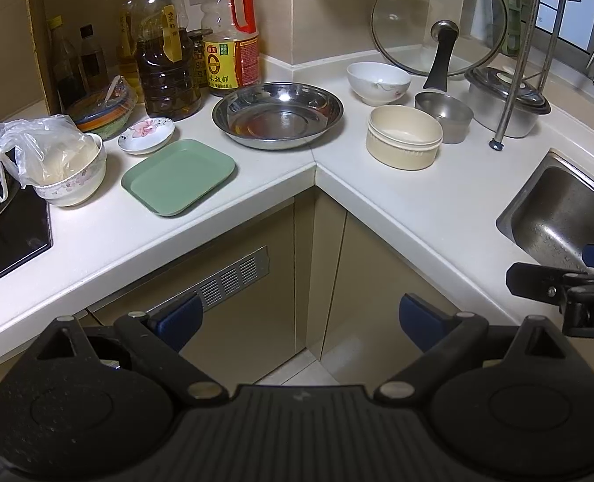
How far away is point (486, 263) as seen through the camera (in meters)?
0.363

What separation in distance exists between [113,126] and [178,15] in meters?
0.236

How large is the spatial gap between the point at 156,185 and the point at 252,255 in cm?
19.5

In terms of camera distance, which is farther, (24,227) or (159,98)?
(159,98)

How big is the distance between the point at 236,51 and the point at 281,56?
10.5cm

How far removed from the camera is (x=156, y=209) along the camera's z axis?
0.412 m

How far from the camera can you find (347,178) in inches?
18.08

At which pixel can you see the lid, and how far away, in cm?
(439,30), 56.2 cm

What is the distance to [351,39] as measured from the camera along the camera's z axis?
632mm

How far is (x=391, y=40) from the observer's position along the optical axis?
705 mm

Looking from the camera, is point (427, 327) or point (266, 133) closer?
point (427, 327)

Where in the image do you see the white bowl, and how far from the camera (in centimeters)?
(379, 83), 53.1 centimeters

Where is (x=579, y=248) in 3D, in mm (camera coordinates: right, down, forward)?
(444, 24, 375)

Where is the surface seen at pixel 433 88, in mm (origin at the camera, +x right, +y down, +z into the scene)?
(332, -363, 682)

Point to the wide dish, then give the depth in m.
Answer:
(277, 115), 0.563 m

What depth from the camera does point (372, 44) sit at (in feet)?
2.214

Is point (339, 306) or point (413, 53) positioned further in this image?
point (413, 53)

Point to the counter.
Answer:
(269, 174)

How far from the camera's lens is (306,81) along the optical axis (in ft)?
2.045

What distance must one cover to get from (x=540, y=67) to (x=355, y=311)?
2.617ft

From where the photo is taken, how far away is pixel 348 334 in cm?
71.6
